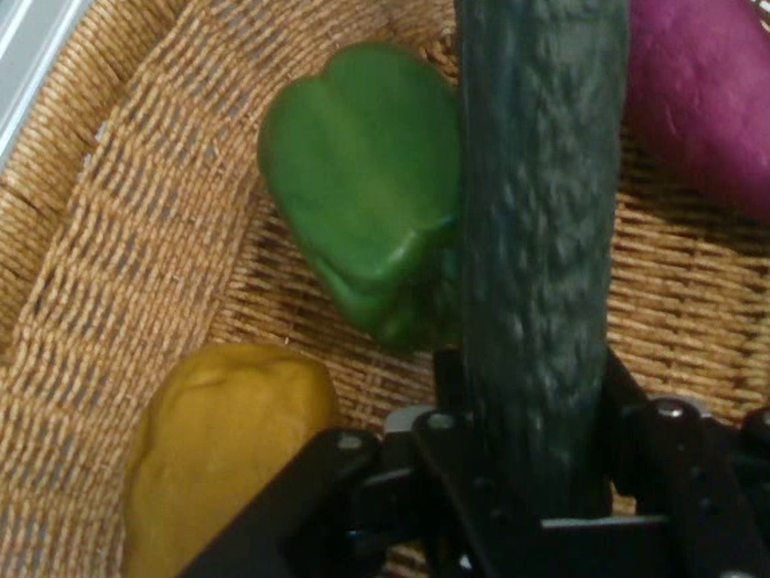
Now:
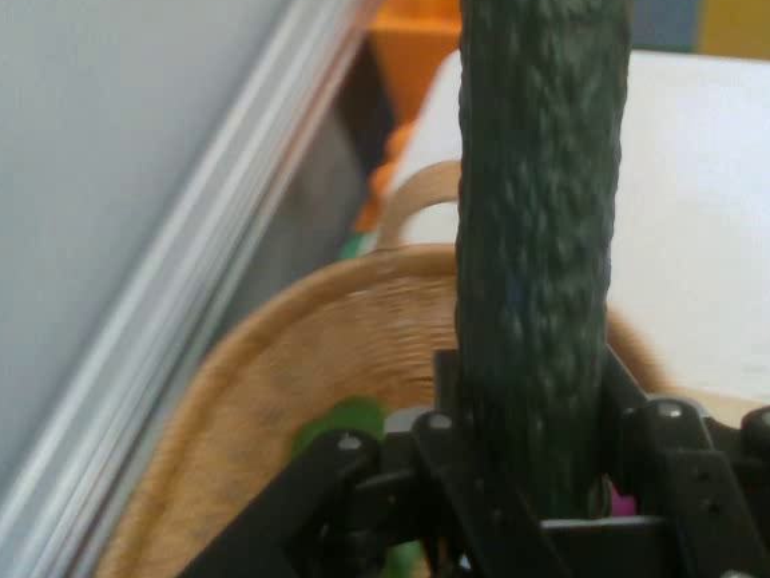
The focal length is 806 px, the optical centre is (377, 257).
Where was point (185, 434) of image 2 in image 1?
[83, 103]
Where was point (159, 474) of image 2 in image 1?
[38, 164]
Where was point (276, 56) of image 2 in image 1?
out of view
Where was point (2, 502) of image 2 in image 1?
out of view
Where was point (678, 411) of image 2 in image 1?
on the gripper
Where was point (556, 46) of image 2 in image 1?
moved
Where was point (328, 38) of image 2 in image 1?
out of view
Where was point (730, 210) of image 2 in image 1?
out of view
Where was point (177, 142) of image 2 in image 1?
out of view
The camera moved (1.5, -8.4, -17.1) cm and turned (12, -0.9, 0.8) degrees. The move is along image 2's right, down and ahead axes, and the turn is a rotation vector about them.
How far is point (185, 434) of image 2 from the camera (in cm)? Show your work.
Match in image 1: (83, 103)
Lens distortion: small
With the camera's turn undone = (83, 103) rotated by (-12, 0.9, -0.8) degrees = (101, 278)
Parallax in y = 278 − 434 = -156 px
Pixels from centre = 278 − 257 = 21 px
Depth = (focal length × move down − pixels from centre × move ahead) ÷ parallax = (806 × (-8.4) − 21 × (-17.1)) ÷ (-156) = (-6770.4 − (-359.1)) ÷ (-156) = -6411.3 ÷ (-156) = 41.1 cm
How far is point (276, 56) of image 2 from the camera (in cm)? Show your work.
Match in image 1: out of view, so can't triangulate
Depth ≈ 69.7 cm
